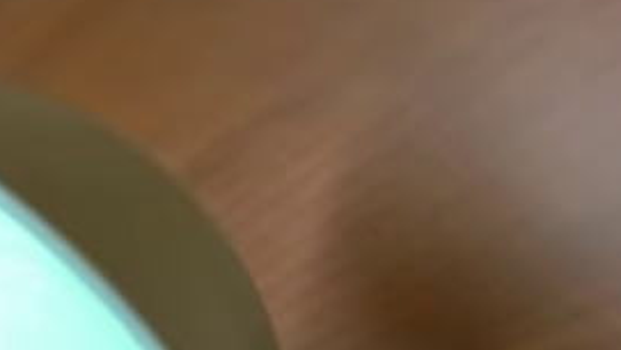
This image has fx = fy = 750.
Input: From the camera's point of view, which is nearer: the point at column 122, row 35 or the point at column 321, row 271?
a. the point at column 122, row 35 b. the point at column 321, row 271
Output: b.
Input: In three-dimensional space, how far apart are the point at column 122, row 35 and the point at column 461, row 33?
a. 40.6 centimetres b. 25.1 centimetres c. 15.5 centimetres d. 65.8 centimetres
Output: c.
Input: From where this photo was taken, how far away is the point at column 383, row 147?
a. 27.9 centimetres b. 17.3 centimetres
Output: a.
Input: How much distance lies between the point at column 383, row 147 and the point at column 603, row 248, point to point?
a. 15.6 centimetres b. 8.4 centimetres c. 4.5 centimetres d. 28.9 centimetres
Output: b.
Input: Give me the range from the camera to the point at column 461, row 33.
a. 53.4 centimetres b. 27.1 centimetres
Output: b.
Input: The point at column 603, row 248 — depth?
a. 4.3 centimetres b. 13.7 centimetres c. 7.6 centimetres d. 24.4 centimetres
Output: d.
